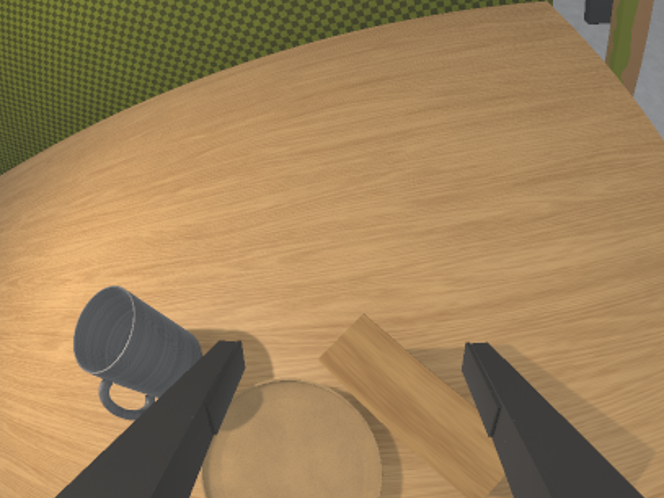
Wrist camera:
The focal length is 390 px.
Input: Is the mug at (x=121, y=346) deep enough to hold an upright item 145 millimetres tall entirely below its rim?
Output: no
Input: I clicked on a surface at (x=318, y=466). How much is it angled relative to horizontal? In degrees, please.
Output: approx. 0°
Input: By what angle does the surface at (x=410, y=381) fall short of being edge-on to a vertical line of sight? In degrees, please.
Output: approx. 90°
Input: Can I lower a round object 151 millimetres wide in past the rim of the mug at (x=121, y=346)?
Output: no
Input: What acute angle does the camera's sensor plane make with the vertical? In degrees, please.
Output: approx. 54°
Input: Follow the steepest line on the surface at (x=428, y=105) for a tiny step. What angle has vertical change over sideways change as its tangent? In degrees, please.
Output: approx. 0°
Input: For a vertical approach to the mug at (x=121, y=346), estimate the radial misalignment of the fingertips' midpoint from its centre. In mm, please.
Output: approx. 250 millimetres
